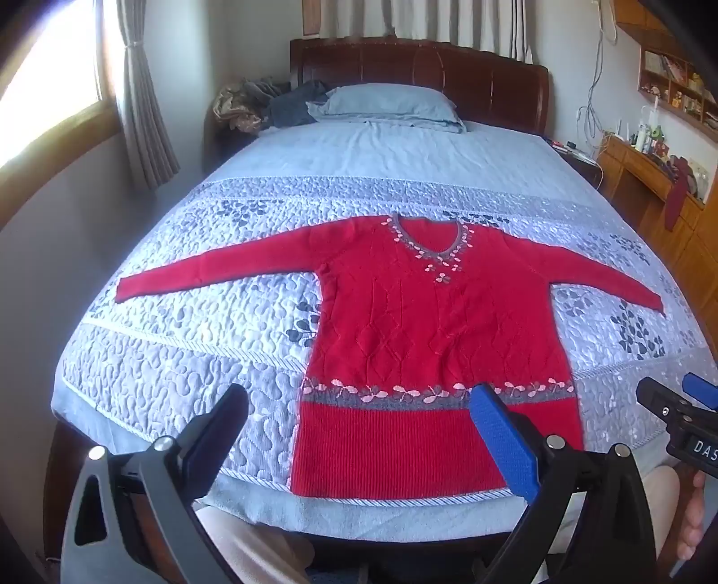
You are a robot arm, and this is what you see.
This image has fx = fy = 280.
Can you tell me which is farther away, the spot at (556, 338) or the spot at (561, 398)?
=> The spot at (556, 338)
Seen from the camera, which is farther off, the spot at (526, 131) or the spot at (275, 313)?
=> The spot at (526, 131)
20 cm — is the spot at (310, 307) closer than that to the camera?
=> No
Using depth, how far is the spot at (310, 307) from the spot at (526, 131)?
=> 199.1 cm
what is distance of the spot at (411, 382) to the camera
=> 33.4 cm
